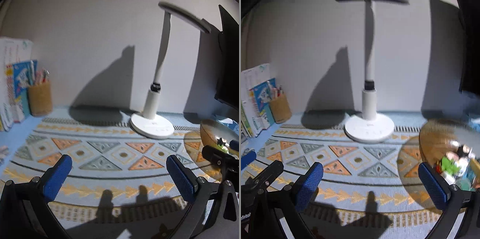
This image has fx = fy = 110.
In three-dimensional space, how far apart are the surface at (412, 136) and the surface at (313, 165)? Answer in centimetres. Answer in JSON.
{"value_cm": 30.3}

In three-dimensional space, how far apart are the surface at (346, 168) and the wooden bowl at (434, 145)? Answer in centimetres. Answer in JSON.
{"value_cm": 24.7}

In three-dimensional space, how far apart are the surface at (463, 170) and the surface at (383, 226)? Answer in centimetres. Answer in JSON.
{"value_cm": 20.6}

In three-dimensional space, how far apart are the surface at (393, 71) and the surface at (408, 217)? Answer in centimetres. Answer in JSON.
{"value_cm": 41.3}

Which is at a greater distance from the camera, the surface at (383, 226) or the wooden bowl at (434, 145)? Answer in JSON.
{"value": "wooden bowl at (434, 145)"}

What is the depth value of the surface at (412, 136)? Answer in centimetres. Answer in JSON.
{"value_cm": 32.0}

Estimate the camera's range to the surface at (346, 168). Answer in centimetres. Answer in JSON.
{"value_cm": 23.6}

How far from the camera would you say the surface at (313, 165) is? Answer in centimetres. Answer in JSON.
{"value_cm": 9.8}

